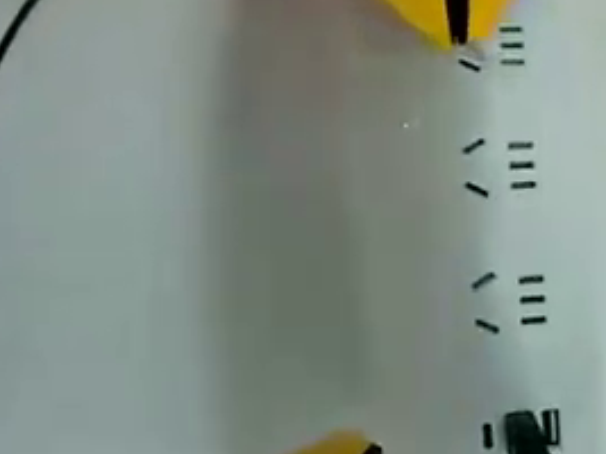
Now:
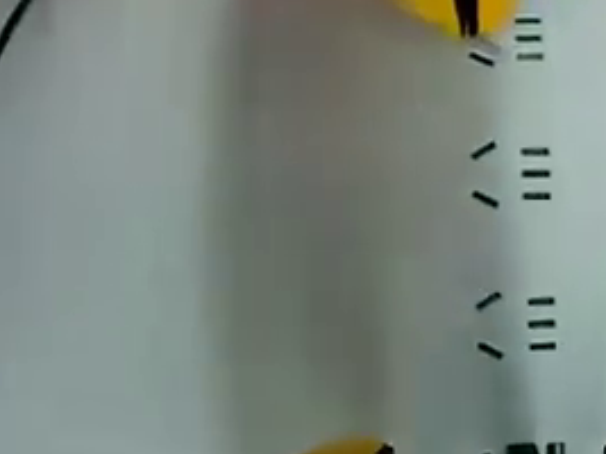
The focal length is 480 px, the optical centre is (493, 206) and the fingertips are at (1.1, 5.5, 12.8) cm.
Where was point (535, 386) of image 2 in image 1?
[528, 357]
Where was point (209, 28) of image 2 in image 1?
[206, 40]
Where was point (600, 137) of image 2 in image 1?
[580, 137]
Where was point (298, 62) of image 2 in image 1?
[295, 70]
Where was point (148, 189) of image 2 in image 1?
[144, 195]
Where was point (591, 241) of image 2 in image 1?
[574, 225]
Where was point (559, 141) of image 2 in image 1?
[542, 137]
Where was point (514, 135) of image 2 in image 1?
[501, 131]
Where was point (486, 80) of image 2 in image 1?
[474, 84]
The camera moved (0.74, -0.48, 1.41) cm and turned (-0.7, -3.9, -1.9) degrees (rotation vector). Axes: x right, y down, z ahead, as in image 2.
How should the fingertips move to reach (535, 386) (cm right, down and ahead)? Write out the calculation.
Same point in image 1: (528, 357)
Lens distortion: too large to triangulate
Estimated depth ≈ 12.9 cm
Right of the camera ≈ 1.2 cm
Down from the camera ≈ 5.1 cm
From the fingertips = (right, down, depth) − fingertips = (1.2, 5.1, 12.9) − (1.1, 5.5, 12.8) = (0.1, -0.4, 0.1) cm
Between the fingers? yes
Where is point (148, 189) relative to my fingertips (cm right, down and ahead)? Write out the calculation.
Same point in image 1: (144, 195)
Lens distortion: too large to triangulate
Estimated depth ≈ 13.3 cm
Right of the camera ≈ -11.8 cm
Down from the camera ≈ -0.6 cm
From the fingertips = (right, down, depth) − fingertips = (-11.8, -0.6, 13.3) − (1.1, 5.5, 12.8) = (-12.9, -6.1, 0.5) cm
Between the fingers? no
